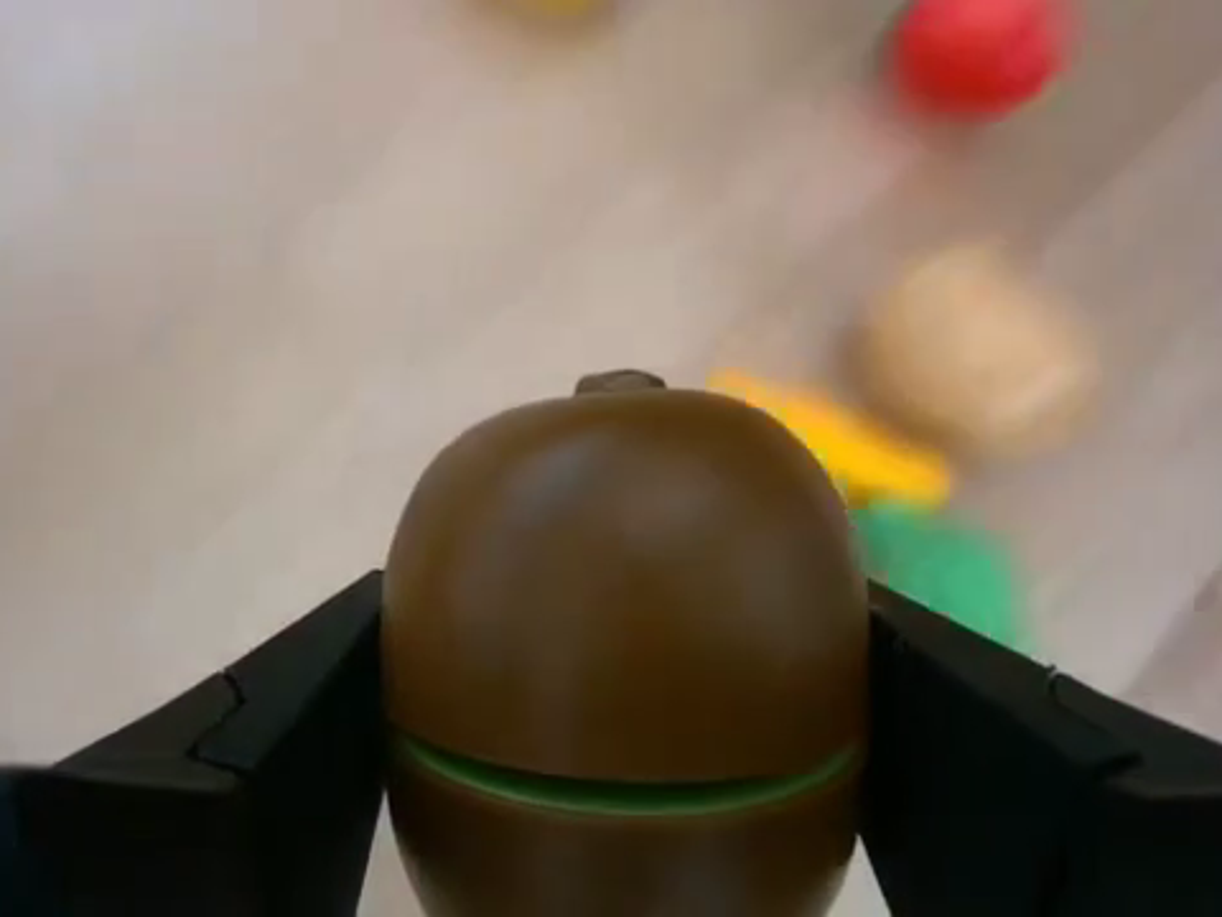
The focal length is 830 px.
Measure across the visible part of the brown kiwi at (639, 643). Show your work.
True size ≈ 4.8 cm
Edges: (383, 643), (866, 643)
Size in the image = 866 − 383 = 483 px
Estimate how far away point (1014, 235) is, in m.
0.246
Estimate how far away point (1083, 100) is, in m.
0.266
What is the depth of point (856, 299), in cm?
23.2
